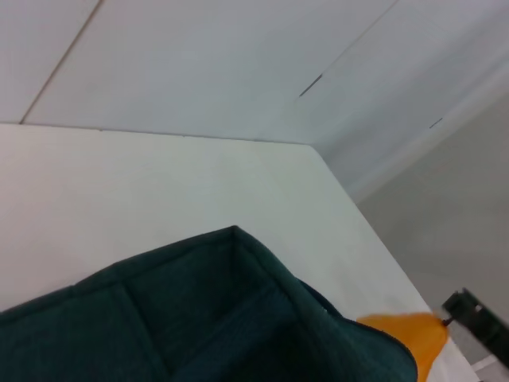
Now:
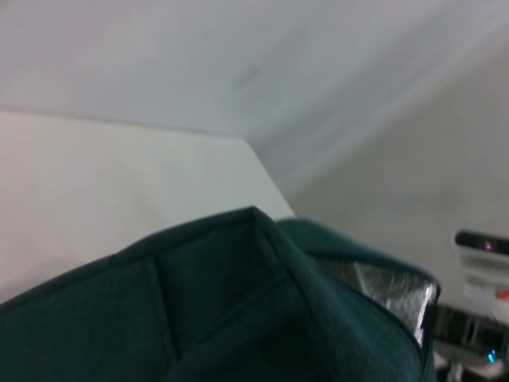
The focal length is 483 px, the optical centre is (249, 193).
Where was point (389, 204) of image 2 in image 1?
[466, 208]
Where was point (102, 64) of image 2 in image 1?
[178, 83]
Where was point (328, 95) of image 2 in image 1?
[397, 98]
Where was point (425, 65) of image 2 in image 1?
[501, 62]
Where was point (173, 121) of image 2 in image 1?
[244, 132]
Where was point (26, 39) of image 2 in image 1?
[113, 66]
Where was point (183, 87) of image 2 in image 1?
[252, 99]
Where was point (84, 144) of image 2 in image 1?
[163, 158]
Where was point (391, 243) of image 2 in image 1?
[470, 249]
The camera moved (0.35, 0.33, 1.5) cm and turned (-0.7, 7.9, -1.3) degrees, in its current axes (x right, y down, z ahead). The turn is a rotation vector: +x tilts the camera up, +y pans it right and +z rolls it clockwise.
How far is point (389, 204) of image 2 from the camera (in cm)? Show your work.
Match in image 1: (466, 208)
Lens distortion: small
With the camera's turn undone = (466, 208) rotated by (0.7, -7.9, 1.3) degrees = (390, 205)
Shift in x = 390 - 389 = 1 px, too small to triangulate
Estimated depth ≈ 147.5 cm
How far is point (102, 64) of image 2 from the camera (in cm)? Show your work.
Match in image 1: (178, 83)
Lens distortion: small
With the camera's turn undone = (178, 83) rotated by (0.7, -7.9, 1.3) degrees = (111, 71)
Shift in x = 111 - 102 = 9 px, too small to triangulate
Estimated depth ≈ 47.5 cm
